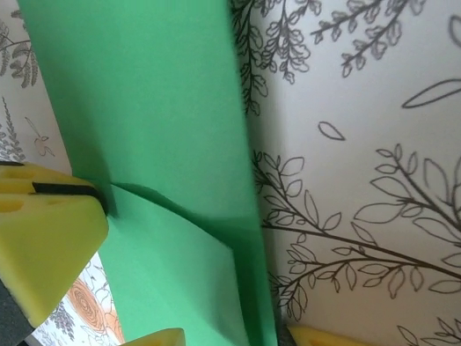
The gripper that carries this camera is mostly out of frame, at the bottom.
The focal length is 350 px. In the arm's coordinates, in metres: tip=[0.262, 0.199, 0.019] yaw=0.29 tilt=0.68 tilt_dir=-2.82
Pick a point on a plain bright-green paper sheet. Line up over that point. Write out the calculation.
Plain bright-green paper sheet: at (141, 72)
Where the gripper would land: (249, 327)
Offset right in the image ~ -0.033 m
Offset up in the image ~ 0.067 m
Image right, in the arm's axes = (cos(yaw), sin(yaw)) = (cos(0.29), sin(0.29)) = (0.958, 0.286)
Image up, in the arm's axes = (-sin(yaw), cos(yaw)) = (-0.286, 0.958)
Move = offset right * image right + offset up * image up = -0.033 * (0.958, 0.286) + 0.067 * (-0.286, 0.958) = (-0.051, 0.055) m
Target = tip + move = (0.262, 0.199) + (-0.051, 0.055) = (0.211, 0.254) m
Distance to move = sqrt((-0.051)**2 + 0.055**2) = 0.075 m
Lined up to begin with (within 0.02 m)? 0.075 >= 0.02, so no
